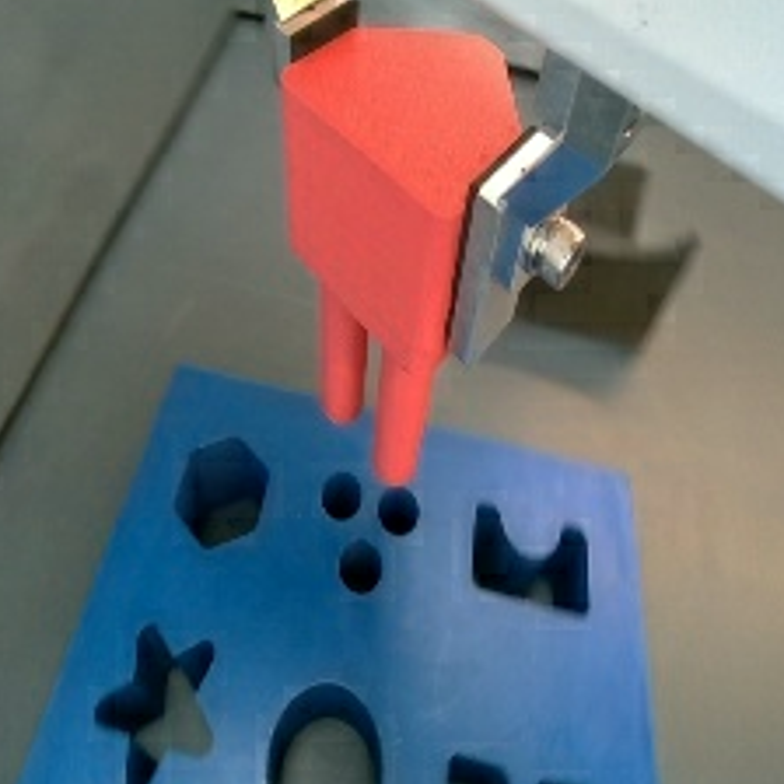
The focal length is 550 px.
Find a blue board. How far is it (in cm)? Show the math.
Location: (477, 621)
Opposite edges: (96, 582), (638, 582)
Apparent size = 638 - 96 = 542 px
Actual size ≈ 23.3 cm
Depth = focal length * actual size / apparent size = 550 * 23.3 / 542 = 23.6 cm
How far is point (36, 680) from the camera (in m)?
0.256
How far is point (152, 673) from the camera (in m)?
0.235
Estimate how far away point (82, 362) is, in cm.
34.1
